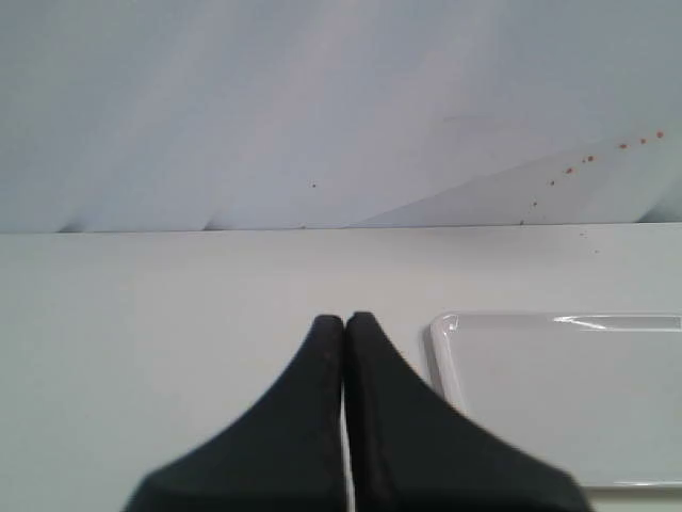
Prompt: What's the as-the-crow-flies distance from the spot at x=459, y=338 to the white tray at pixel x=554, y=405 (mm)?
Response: Roughly 102 mm

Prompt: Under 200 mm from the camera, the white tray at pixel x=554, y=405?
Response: No

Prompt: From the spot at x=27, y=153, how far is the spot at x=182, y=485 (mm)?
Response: Roughly 708 mm

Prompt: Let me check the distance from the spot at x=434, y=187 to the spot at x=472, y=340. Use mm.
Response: Roughly 266 mm

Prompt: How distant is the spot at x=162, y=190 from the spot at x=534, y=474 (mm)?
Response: Roughly 675 mm

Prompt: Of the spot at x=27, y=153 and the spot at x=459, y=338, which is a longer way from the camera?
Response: The spot at x=27, y=153

